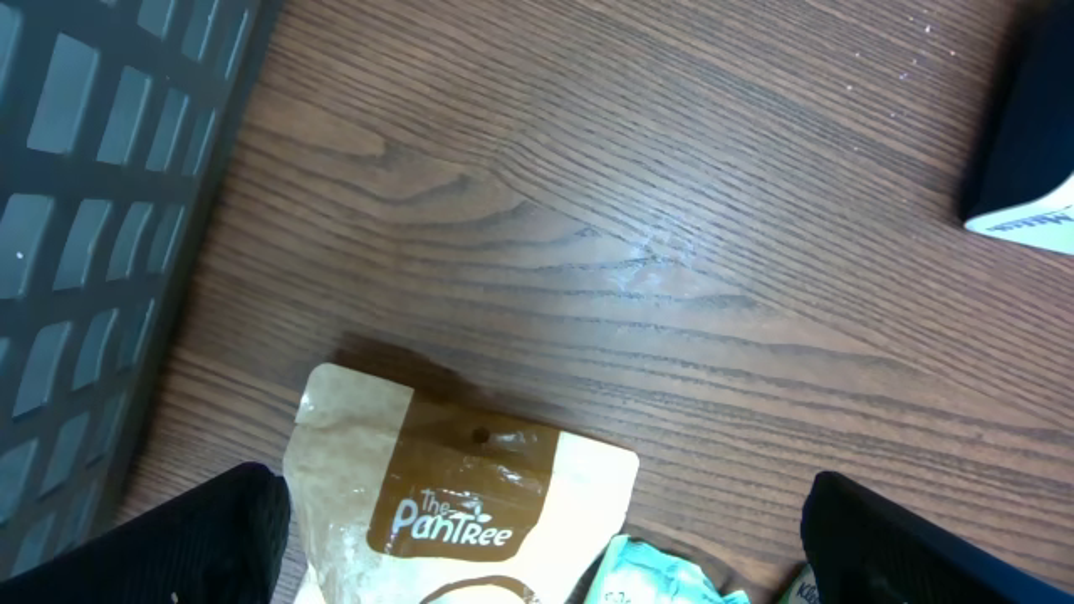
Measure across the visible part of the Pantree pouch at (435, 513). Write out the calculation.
Physical size ≈ 14.3 cm
Endpoints: (284, 471), (594, 558)
Size in pixels = √((594 − 284)² + (558 − 471)²) = 322 px
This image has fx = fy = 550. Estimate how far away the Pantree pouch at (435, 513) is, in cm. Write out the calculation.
Distance from the camera = focal length × physical size ÷ size in pixels = 550 × 14.3 ÷ 322 = 24.4 cm
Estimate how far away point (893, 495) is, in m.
0.275
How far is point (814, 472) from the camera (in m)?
0.271
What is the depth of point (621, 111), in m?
0.248
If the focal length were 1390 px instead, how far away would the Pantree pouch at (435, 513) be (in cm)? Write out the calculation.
Distance from the camera = focal length × physical size ÷ size in pixels = 1390 × 14.3 ÷ 322 = 61.7 cm
